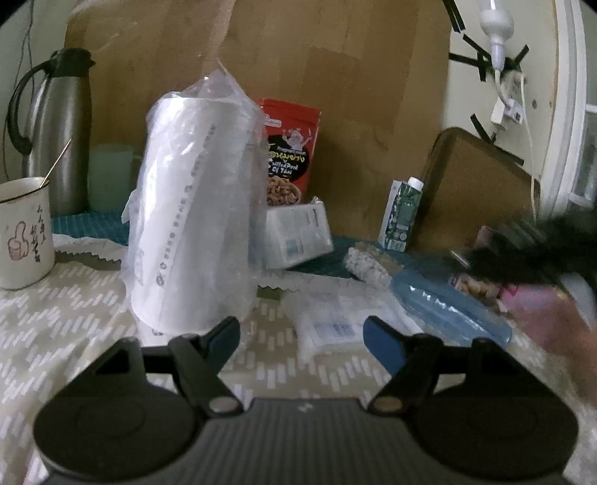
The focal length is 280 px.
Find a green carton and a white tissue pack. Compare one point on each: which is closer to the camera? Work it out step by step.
Green carton: pixel (401, 213), depth ≈ 43.9 cm
White tissue pack: pixel (299, 235), depth ≈ 30.3 cm
Depths: 30.3 < 43.9
Answer: white tissue pack
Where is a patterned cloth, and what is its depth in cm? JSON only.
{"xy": [75, 328], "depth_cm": 13.9}
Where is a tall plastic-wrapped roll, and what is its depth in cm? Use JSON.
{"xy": [194, 224], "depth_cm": 12.1}
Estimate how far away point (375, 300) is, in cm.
27.4
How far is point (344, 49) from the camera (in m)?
0.36
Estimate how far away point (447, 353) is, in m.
0.08
